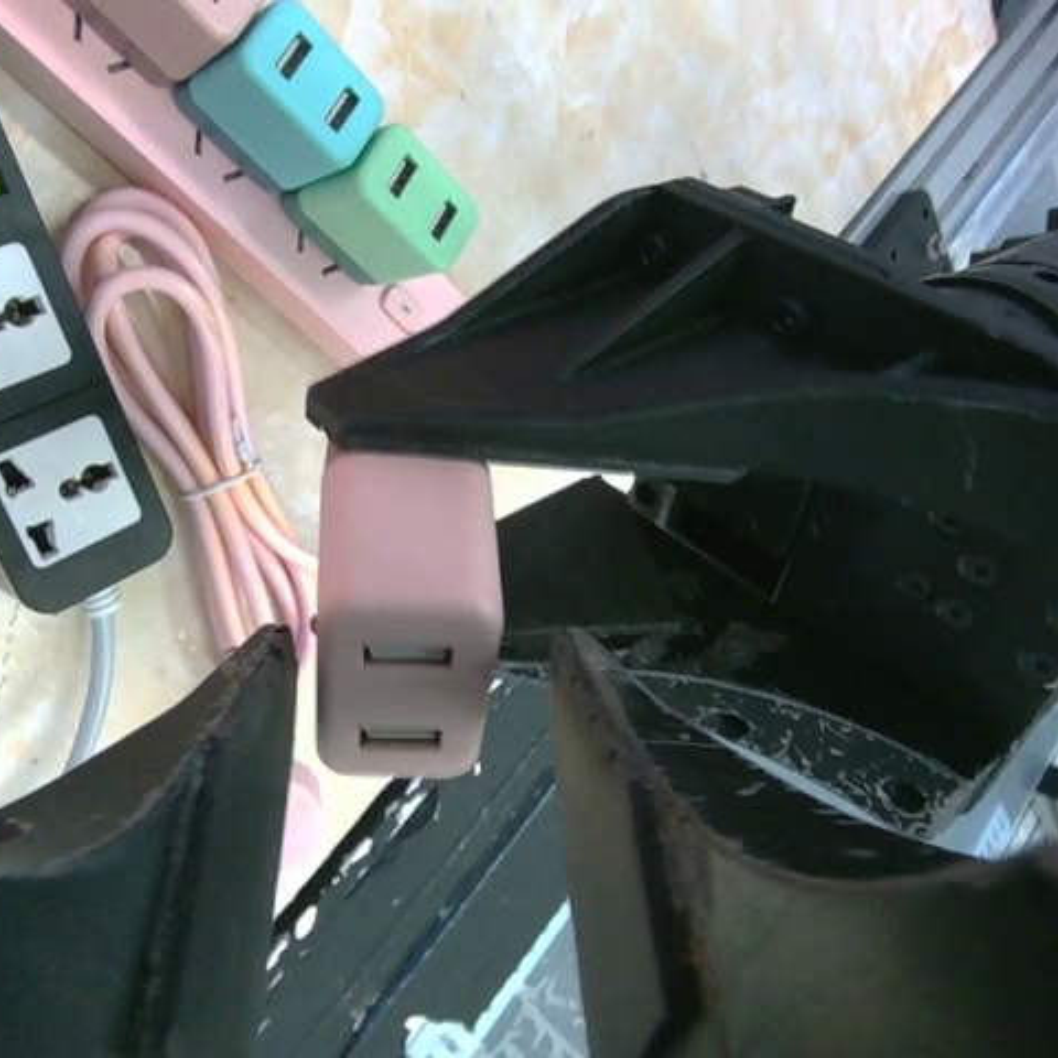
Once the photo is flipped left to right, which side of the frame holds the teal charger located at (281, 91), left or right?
right
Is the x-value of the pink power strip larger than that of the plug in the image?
no
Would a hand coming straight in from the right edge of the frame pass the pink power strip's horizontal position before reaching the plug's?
no
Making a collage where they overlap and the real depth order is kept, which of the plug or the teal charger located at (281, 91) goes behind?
the teal charger
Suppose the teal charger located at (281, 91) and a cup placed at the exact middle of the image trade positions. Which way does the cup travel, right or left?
left
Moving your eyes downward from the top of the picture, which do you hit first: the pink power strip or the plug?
the pink power strip
